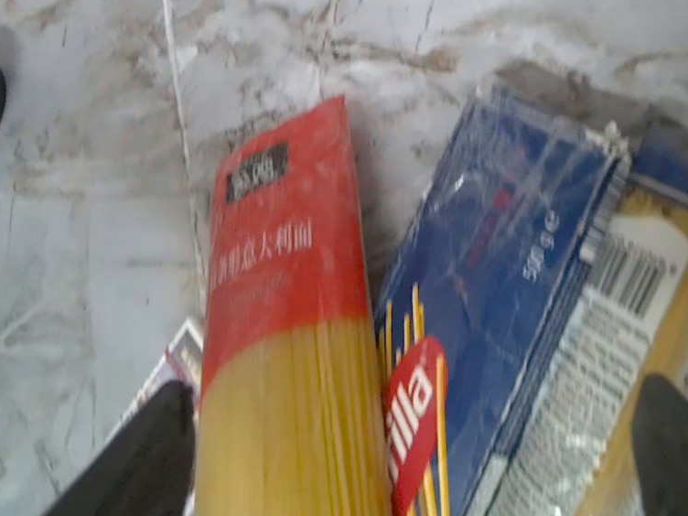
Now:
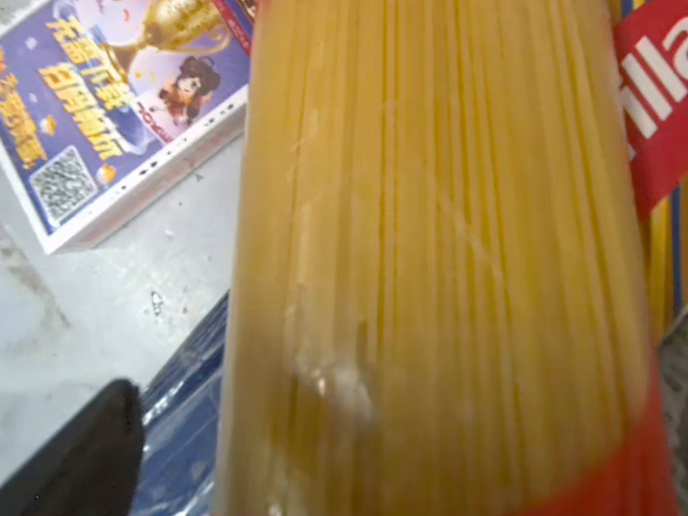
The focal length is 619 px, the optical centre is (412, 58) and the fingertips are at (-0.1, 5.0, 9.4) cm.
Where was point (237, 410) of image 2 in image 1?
out of view
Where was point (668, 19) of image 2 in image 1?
[409, 370]
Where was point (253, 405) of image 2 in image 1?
out of view
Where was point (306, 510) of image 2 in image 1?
out of view
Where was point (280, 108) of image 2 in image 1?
[203, 492]
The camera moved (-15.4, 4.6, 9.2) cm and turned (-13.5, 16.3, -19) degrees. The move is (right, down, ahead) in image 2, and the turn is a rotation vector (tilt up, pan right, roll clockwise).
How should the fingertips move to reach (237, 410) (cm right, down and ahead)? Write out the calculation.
In image 1: out of view, so can't triangulate
Depth by eye ≈ 11.1 cm
Right of the camera ≈ -3.1 cm
Down from the camera ≈ 5.9 cm
Offset = (right, down, depth) - fingertips = (-3.1, 5.9, 11.1) - (-0.1, 5.0, 9.4) = (-3.0, 0.9, 1.7) cm
Would the fingertips close on that exact spot? maybe
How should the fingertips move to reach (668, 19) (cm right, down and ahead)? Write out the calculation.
In image 1: (409, 370)
Lens distortion: small
Without the rotation = (409, 370) rotated by (13.5, -16.3, 19) degrees = (160, 173)
Shift in x = 160 - 668 = -508 px
Pixels from centre = 160 - 412 = -252 px
Depth = (focal length * move right - pixels from centre * move ahead) / shift = (619 * (-15.4) - (-252) * 9.2) / (-508) = (-9532.6 - (-2318.4)) / (-508) = -7214.2 / (-508) = 14.2 cm
Right of the camera = (x - centre x) * depth / focal length = (668 - 412) * 14.2 / 619 = 5.9 cm
Down from the camera = (y - centre y) * depth / focal length = (19 - 58) * 14.2 / 619 = -0.9 cm
Offset = (right, down, depth) - fingertips = (5.9, -0.9, 14.2) - (-0.1, 5.0, 9.4) = (6.0, -5.9, 4.8) cm
Would the fingertips close on that exact spot? no
